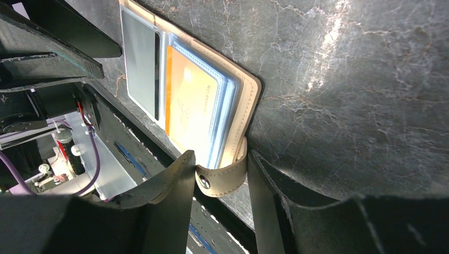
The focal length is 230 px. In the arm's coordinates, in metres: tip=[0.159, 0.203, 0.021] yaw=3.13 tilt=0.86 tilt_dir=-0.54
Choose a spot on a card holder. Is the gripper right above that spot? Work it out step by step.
Card holder: at (225, 178)
Where the gripper would land: (229, 149)
Error right in the image ≈ 0.015 m
Error up in the image ≈ -0.005 m
Image right, in the arm's axes = (cos(yaw), sin(yaw)) = (cos(3.13), sin(3.13)) = (-1.000, 0.012)
Image up, in the arm's axes = (-sin(yaw), cos(yaw)) = (-0.012, -1.000)
Move = error right * image right + error up * image up = 0.015 * (-1.000, 0.012) + (-0.005) * (-0.012, -1.000) = (-0.015, 0.005) m
New position = tip + move = (0.159, 0.203) + (-0.015, 0.005) = (0.144, 0.208) m
Distance to move = sqrt((-0.015)^2 + 0.005^2) = 0.016 m
Lined up (within 0.02 m)? 0.016 < 0.02, so yes
